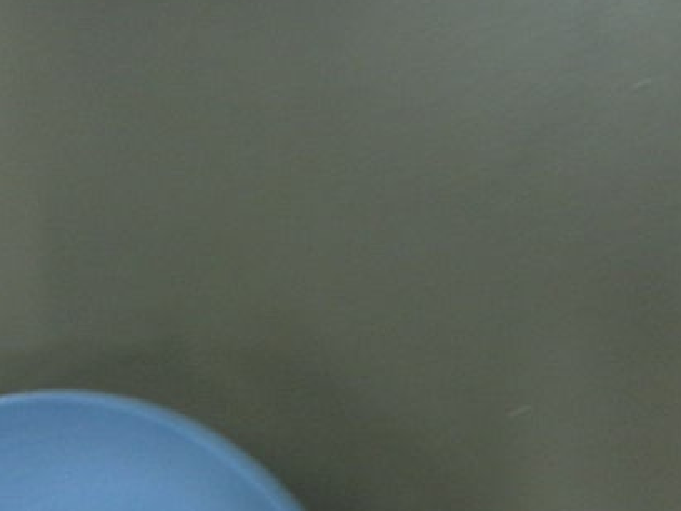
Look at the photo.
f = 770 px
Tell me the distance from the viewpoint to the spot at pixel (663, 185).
Somewhere near 256 mm.
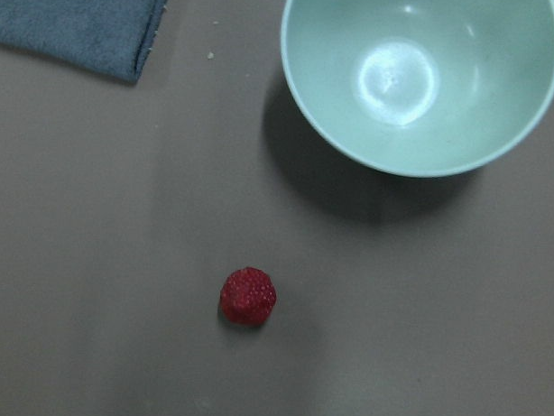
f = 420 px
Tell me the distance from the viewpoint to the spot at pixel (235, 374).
Somewhere near 245 mm.
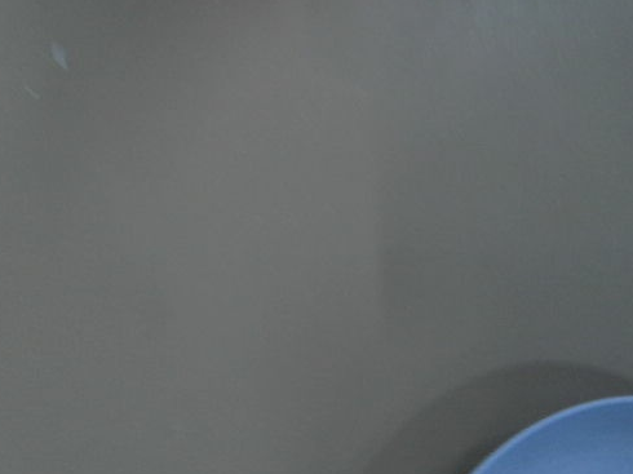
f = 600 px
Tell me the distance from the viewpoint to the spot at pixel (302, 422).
Somewhere near 288 mm.
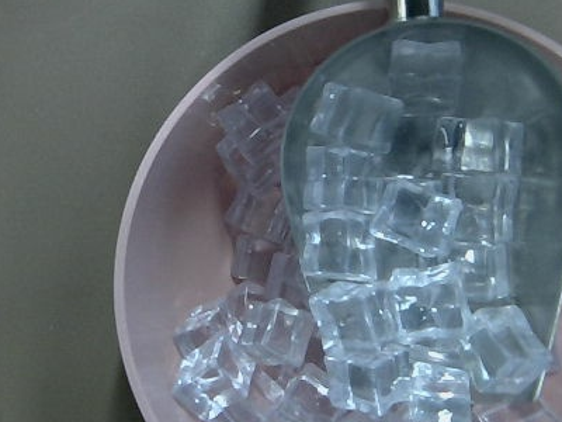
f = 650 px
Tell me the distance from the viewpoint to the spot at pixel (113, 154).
Somewhere near 316 mm.
